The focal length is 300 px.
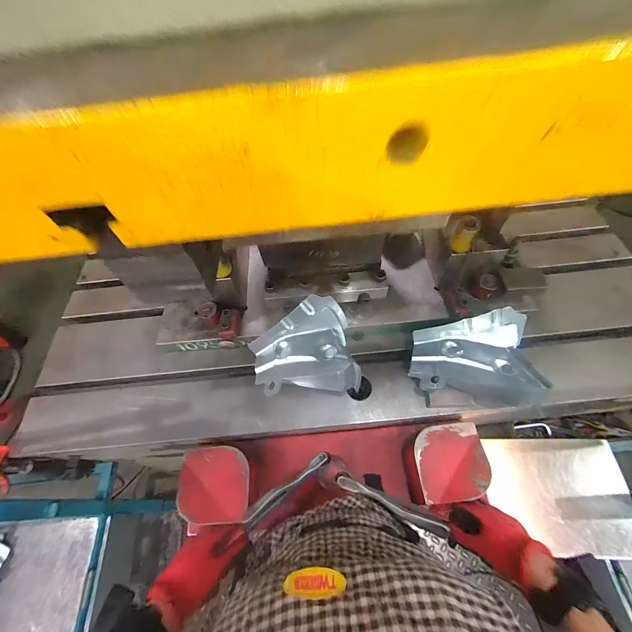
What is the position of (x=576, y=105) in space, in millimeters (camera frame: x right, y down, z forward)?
(143, -116, 167)

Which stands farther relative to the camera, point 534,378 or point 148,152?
point 534,378

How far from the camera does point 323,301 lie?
22.38 inches

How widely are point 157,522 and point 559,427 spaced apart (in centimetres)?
144.2

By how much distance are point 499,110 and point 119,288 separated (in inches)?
32.24

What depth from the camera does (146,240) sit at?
0.734 ft

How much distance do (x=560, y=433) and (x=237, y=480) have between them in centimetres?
83.6

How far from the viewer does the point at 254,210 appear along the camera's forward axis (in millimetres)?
207

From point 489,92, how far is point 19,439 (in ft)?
2.850

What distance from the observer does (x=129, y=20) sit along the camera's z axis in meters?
0.183

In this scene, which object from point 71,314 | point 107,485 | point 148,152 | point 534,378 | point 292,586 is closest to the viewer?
point 148,152

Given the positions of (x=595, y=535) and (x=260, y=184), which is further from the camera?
(x=595, y=535)

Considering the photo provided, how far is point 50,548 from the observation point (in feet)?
2.559

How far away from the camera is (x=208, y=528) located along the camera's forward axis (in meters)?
0.464

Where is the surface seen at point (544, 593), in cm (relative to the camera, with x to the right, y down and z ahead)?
(25.2, 30.6, 33.5)

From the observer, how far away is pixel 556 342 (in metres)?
0.664

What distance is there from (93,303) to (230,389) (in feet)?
1.391

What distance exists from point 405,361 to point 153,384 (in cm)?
53.0

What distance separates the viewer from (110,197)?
19.2 centimetres

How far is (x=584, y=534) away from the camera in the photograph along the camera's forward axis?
2.070 ft

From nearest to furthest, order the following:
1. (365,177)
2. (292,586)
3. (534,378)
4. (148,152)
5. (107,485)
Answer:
(148,152)
(365,177)
(292,586)
(534,378)
(107,485)

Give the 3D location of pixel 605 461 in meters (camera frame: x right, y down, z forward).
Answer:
(0.668, 0.337, 0.701)

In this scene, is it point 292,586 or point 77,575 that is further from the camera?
point 77,575
